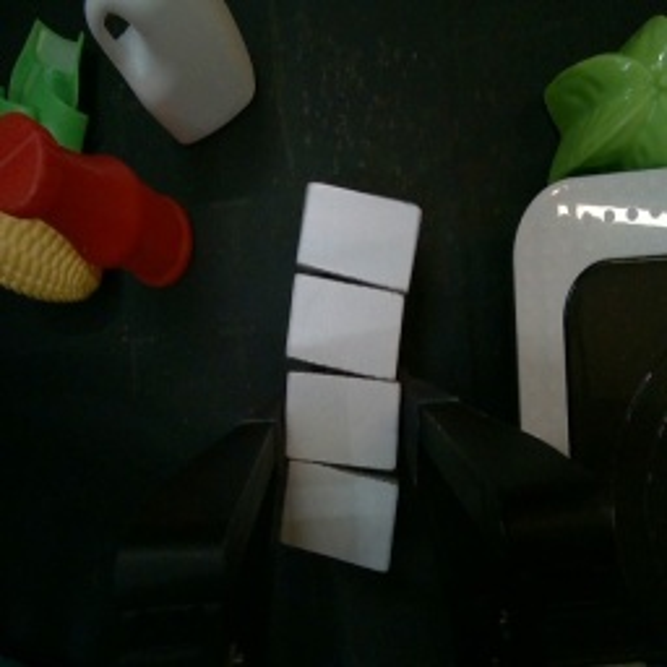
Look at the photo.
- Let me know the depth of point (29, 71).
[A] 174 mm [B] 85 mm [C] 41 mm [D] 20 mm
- [A] 174 mm
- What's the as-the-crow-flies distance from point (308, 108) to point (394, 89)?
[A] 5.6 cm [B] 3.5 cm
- [B] 3.5 cm
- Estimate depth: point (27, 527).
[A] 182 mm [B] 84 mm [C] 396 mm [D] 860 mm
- [A] 182 mm
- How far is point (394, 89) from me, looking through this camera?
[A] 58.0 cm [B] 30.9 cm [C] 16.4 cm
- [C] 16.4 cm
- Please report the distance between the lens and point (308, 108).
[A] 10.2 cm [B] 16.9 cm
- [B] 16.9 cm
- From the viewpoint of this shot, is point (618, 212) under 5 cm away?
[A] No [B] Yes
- [A] No
